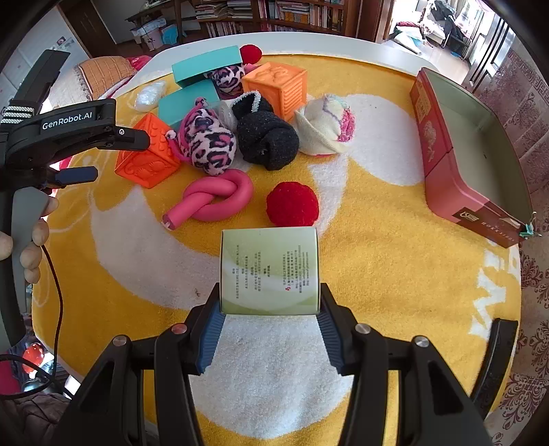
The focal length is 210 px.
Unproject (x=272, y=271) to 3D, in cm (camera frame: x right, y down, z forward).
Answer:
(0.1, 1.8, 10.1)

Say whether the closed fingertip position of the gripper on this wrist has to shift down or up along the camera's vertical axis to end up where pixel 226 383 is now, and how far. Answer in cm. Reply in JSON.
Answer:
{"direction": "down", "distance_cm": 8.8}

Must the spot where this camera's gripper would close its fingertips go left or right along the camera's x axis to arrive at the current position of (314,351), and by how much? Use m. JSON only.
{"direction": "right", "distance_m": 0.034}

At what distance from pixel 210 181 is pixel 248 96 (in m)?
0.089

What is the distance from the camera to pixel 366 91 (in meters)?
0.235

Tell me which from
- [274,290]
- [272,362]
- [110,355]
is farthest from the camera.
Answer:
[272,362]

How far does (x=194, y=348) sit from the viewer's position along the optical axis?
0.069 meters

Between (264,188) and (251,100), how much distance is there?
87 mm

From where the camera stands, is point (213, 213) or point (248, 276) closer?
point (248, 276)

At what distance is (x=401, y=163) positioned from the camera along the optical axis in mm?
192

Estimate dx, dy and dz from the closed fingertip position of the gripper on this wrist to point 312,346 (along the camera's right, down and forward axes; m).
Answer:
(0.032, 0.051, 0.017)

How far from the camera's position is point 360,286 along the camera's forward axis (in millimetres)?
158

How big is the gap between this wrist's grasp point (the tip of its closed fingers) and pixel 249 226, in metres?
0.071

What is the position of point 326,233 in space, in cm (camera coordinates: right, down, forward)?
(4.8, 0.0, 17.4)

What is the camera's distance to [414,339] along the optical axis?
0.064 metres

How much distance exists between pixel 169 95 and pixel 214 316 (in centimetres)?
28.9

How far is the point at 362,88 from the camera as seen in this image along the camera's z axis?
23.7 centimetres

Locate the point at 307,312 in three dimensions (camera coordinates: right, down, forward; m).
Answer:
(0.018, 0.038, 0.095)

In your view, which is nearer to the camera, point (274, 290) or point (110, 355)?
point (110, 355)

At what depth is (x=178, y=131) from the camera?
0.209 metres

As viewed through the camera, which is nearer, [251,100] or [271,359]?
[271,359]

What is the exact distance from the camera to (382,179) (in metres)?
0.187

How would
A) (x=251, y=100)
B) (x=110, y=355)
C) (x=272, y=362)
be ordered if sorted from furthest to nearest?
(x=251, y=100) > (x=272, y=362) > (x=110, y=355)

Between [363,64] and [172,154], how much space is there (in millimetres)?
358

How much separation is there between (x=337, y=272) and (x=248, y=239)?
91mm

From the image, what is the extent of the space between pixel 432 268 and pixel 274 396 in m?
0.181

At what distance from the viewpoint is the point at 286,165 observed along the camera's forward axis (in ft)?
0.604
